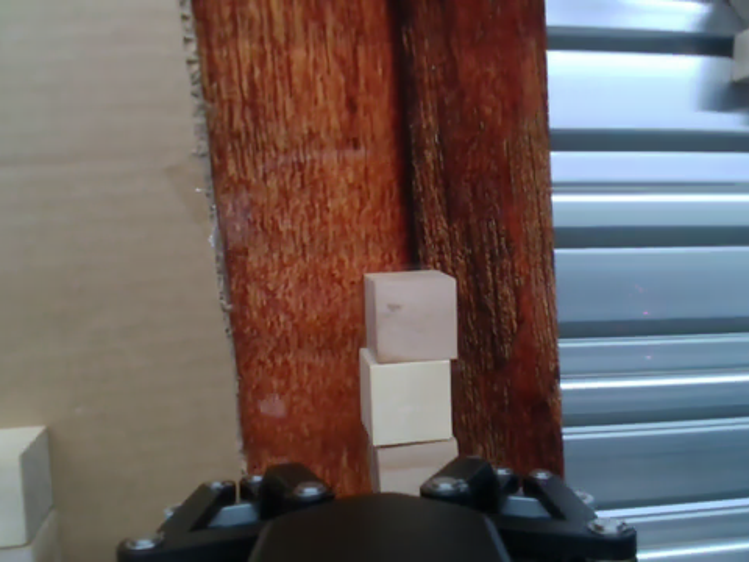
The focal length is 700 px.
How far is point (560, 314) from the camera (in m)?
0.29
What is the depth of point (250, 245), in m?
0.27
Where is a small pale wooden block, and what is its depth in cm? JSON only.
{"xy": [404, 387], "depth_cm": 25.4}
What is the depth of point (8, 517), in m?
0.23
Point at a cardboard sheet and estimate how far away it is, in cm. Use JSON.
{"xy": [53, 314], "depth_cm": 25.2}
